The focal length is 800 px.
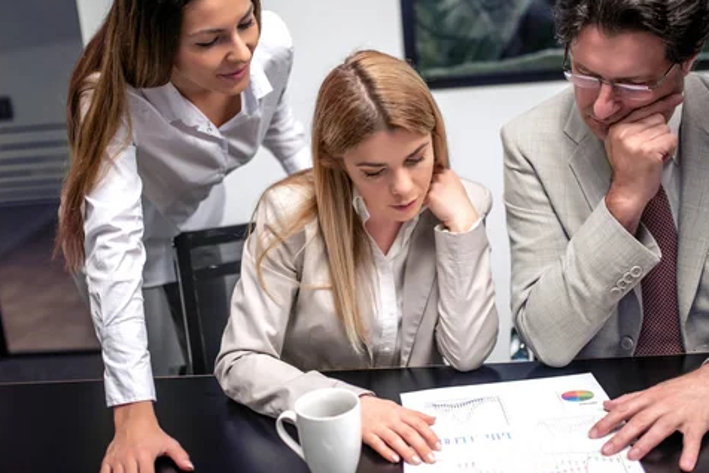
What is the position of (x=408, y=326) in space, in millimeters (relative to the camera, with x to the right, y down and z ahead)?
(103, 170, 1520)

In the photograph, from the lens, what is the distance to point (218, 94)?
72.4 inches

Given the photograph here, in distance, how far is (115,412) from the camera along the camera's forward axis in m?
1.31

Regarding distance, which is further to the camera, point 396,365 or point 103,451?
point 396,365

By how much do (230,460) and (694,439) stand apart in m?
0.65

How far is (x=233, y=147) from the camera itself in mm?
1985

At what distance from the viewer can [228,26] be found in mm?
1516

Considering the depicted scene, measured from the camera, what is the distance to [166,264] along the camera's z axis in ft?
6.92

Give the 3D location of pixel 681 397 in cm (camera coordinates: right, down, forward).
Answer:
(46, 23, 113)

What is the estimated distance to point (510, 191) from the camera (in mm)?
1559

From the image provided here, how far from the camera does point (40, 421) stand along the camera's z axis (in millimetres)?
1384

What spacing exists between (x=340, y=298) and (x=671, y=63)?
0.70 m

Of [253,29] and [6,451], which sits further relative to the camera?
[253,29]

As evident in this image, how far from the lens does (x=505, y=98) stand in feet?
9.15

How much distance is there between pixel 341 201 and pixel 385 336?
0.89 ft

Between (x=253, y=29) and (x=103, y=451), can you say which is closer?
(x=103, y=451)

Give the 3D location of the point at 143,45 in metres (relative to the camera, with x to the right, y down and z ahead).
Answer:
(-0.40, -0.36, 1.53)

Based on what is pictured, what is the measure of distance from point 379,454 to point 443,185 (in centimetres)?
54

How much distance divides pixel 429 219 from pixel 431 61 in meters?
1.40

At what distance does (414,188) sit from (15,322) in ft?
9.16

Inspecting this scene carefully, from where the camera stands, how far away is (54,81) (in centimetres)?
343
